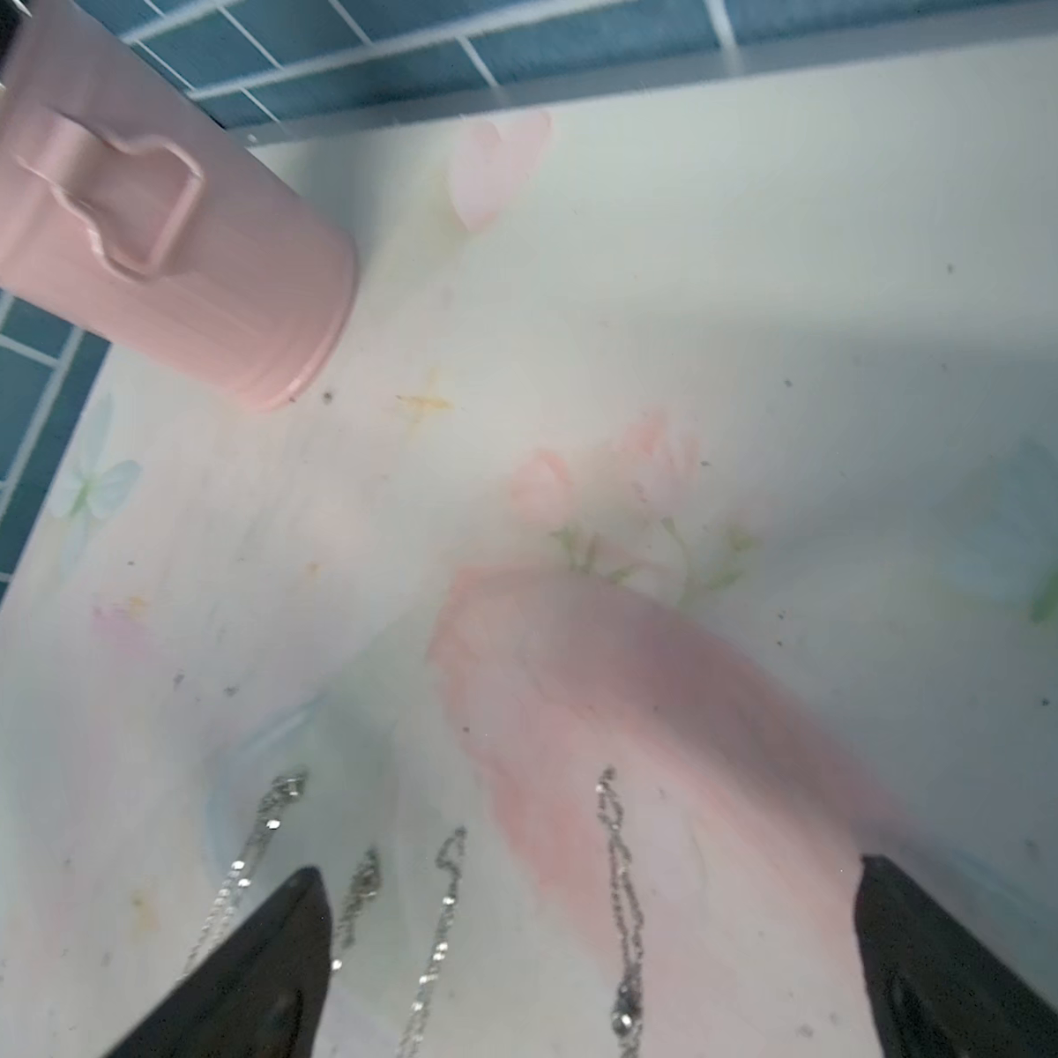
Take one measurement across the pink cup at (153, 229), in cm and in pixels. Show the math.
True span ≈ 8.3 cm
Opposite edges: (99, 334), (211, 121)
Span in the image = √((211 - 99)² + (334 - 121)²) = 241 px
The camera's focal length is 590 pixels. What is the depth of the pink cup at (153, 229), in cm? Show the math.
Distance from the camera = focal length × true span / span in the image = 590 × 8.3 / 241 = 20.3 cm
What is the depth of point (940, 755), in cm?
11.6
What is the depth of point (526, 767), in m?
0.162
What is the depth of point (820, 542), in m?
0.138
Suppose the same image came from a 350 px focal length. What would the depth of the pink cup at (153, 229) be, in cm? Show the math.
Distance from the camera = focal length × true span / span in the image = 350 × 8.3 / 241 = 12.1 cm
